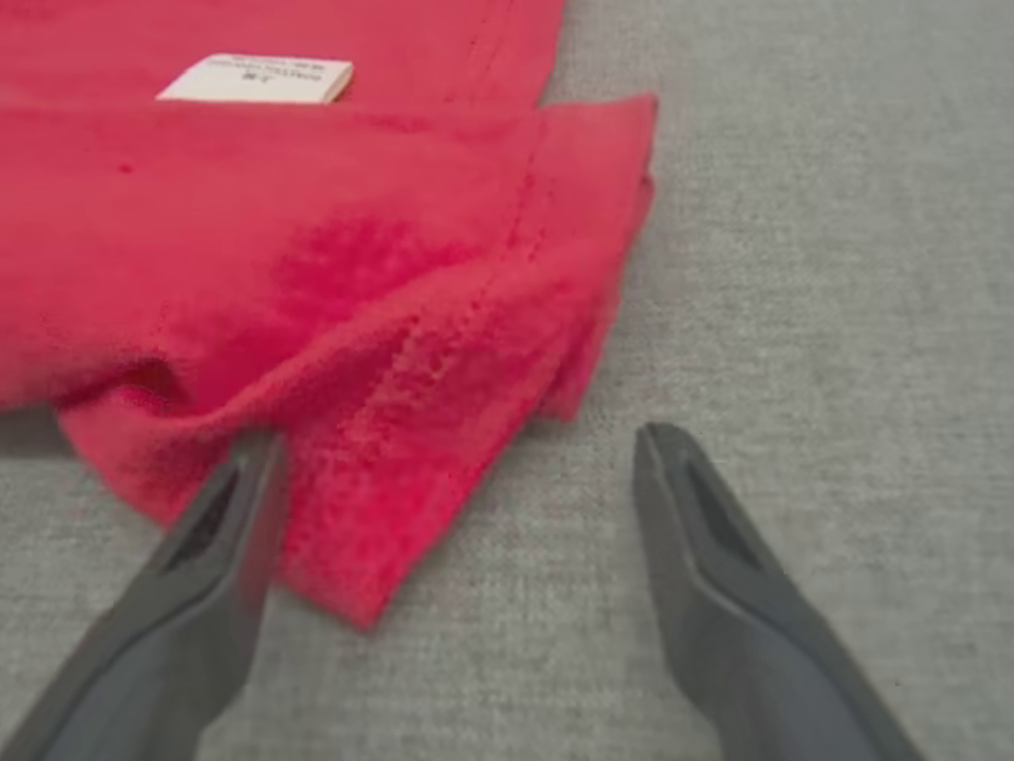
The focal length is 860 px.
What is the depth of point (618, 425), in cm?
11.1
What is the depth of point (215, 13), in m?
0.181
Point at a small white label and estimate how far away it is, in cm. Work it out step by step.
Location: (320, 79)
Edge pixels: (179, 77), (348, 81)
Span in the image = sqrt((348 - 179)^2 + (81 - 77)^2) = 169 px
Real span ≈ 3.1 cm
Distance from the camera = focal length * real span / span in the image = 860 * 3.1 / 169 = 15.8 cm
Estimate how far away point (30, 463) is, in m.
0.120
